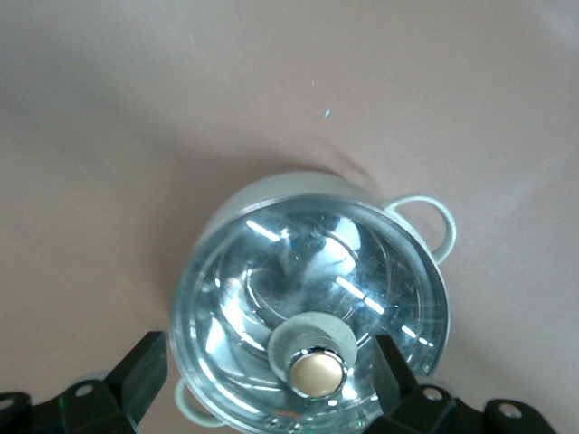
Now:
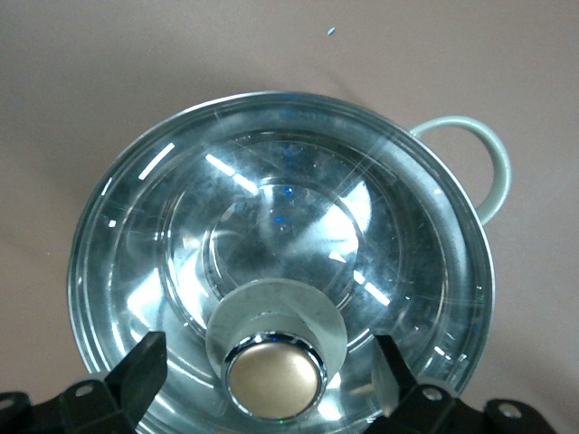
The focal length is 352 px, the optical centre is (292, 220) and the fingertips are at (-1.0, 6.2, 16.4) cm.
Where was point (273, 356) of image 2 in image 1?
[314, 361]
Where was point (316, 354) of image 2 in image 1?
[339, 357]
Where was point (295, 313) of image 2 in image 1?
[324, 332]
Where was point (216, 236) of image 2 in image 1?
[252, 275]
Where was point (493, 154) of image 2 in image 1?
[445, 218]
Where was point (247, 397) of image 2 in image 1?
[301, 386]
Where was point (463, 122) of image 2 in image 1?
[424, 200]
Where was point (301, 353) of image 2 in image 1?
[331, 357]
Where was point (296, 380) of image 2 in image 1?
[329, 373]
